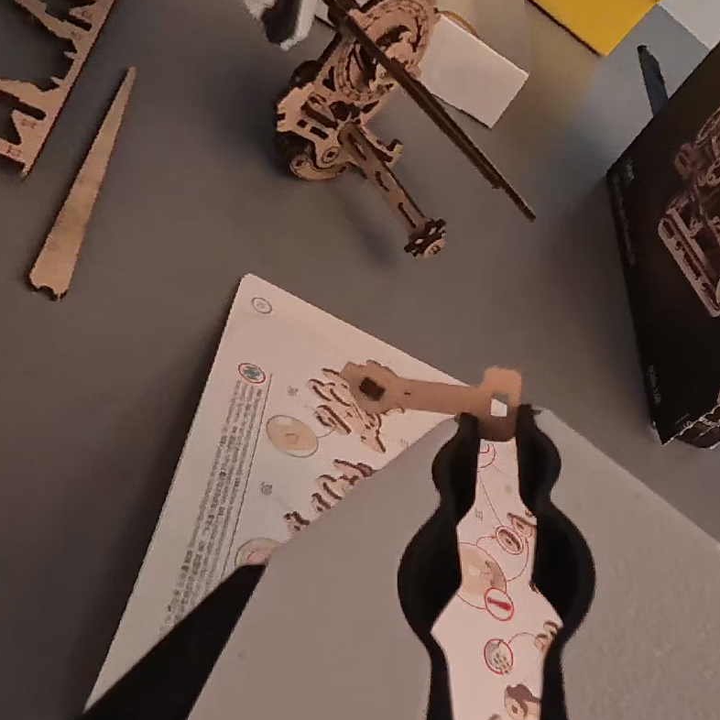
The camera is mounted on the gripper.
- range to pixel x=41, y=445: 0.190 m
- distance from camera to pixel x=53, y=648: 0.163 m
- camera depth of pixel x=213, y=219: 0.264 m
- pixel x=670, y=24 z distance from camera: 0.709 m
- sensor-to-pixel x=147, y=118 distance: 0.278 m
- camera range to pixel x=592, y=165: 0.442 m
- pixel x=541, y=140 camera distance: 0.425 m
